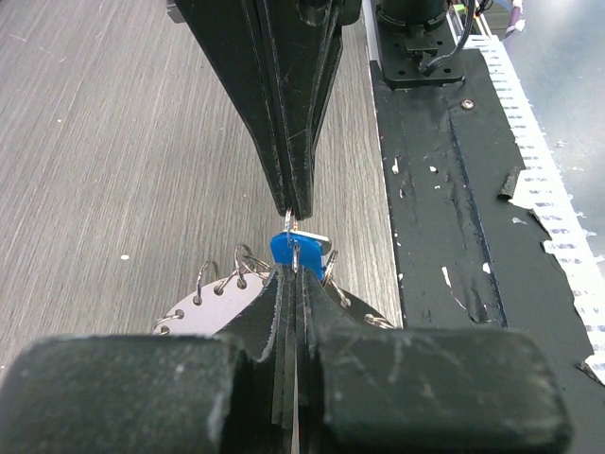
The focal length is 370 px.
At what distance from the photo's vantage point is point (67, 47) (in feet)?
1.302

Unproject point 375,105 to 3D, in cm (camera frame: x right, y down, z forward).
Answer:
(6.3, -10.8, 32.4)

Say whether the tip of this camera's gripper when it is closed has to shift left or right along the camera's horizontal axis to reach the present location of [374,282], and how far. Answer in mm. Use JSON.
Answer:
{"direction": "right", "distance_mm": 50}

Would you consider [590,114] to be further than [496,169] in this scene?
Yes

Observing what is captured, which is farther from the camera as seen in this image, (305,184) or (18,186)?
(18,186)

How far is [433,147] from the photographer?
0.971 feet

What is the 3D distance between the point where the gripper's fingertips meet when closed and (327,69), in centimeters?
8.6

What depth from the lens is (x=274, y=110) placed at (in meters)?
0.119

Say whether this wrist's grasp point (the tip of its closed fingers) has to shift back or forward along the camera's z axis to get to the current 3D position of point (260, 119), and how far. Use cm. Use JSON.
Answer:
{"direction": "back", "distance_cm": 2.9}

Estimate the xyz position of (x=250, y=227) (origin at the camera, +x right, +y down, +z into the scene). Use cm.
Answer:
(-3.8, -0.1, 26.9)

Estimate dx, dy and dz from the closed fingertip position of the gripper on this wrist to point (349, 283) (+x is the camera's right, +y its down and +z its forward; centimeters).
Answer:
(3.3, 1.7, 9.4)

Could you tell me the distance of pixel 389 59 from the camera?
341 mm

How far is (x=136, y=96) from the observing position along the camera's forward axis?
0.350 meters

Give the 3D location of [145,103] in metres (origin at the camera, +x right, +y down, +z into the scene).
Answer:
(-0.148, -0.117, 0.344)

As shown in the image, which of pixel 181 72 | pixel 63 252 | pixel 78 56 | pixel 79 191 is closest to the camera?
pixel 63 252

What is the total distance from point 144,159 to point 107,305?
4.97 inches

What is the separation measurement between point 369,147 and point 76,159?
24.8 cm

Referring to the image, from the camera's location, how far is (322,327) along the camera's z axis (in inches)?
3.30

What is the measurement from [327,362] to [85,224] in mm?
298

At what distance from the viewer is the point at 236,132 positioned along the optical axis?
0.317 m

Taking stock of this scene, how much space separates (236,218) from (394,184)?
0.396 ft

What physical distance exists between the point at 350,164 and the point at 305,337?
9.05 inches

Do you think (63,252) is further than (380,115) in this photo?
No

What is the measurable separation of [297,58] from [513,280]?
0.203 meters

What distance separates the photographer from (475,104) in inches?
12.31

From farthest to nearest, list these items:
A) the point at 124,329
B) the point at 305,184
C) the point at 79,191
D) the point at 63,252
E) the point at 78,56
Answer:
the point at 78,56 > the point at 79,191 > the point at 63,252 > the point at 124,329 > the point at 305,184

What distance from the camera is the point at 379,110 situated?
1.049 ft
